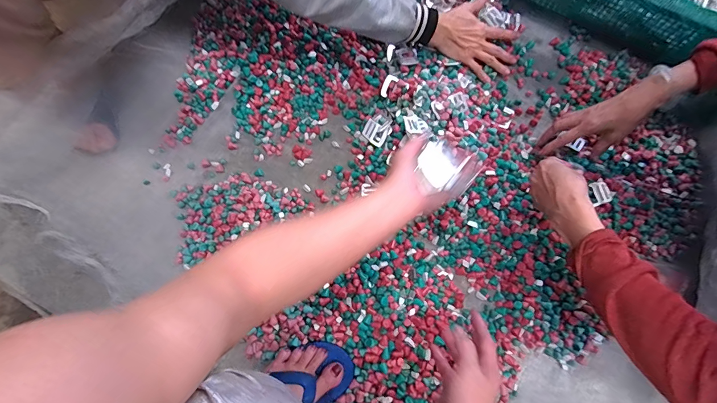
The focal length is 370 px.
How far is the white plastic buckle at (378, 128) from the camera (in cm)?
64.6
